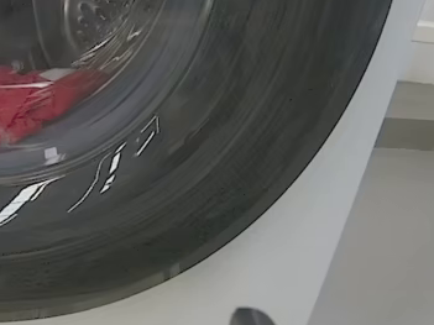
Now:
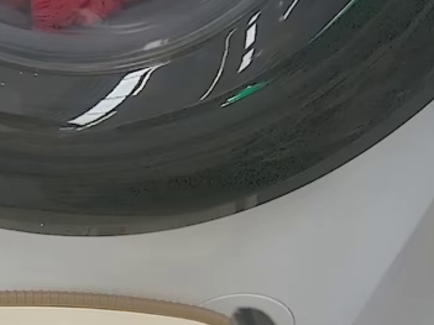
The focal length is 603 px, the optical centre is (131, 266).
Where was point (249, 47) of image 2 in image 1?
[143, 148]
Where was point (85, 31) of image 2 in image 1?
[11, 149]
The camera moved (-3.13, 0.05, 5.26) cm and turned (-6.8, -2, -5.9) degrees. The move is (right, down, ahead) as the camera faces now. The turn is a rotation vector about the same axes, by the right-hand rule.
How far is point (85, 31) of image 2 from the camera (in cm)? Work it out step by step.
Match in image 1: (11, 149)
Lens distortion: small
Without the rotation = (11, 149) rotated by (6.8, 2, 5.9) degrees = (46, 63)
Parallax in x = 46 - 85 = -39 px
Pixels from centre = 46 - 131 = -85 px
Depth = (focal length * move right - pixels from centre * move ahead) / parallax = (603 * (-3.13) - (-85) * 5.26) / (-39) = (-1887.39 - (-447.1)) / (-39) = -1440.29 / (-39) = 36.9 cm
